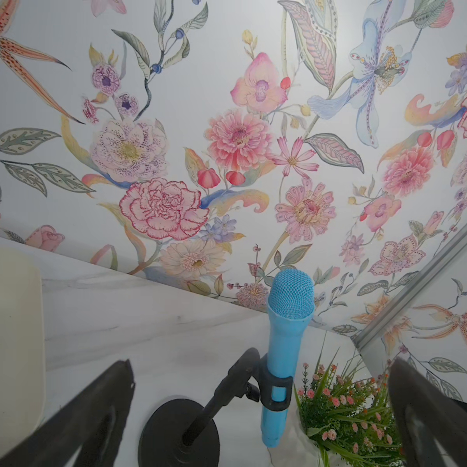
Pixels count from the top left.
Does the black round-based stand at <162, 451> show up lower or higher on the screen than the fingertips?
lower
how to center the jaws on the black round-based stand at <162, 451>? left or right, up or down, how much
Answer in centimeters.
left by 12.5 and down by 29.9
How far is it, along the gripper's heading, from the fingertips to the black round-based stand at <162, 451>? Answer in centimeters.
11.4
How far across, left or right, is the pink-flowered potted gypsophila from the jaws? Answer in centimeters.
right by 10.9
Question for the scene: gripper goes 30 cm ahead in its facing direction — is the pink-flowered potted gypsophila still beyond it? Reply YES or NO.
NO
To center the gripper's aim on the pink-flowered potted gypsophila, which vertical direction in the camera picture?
down
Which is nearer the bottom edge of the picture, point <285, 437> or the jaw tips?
point <285, 437>
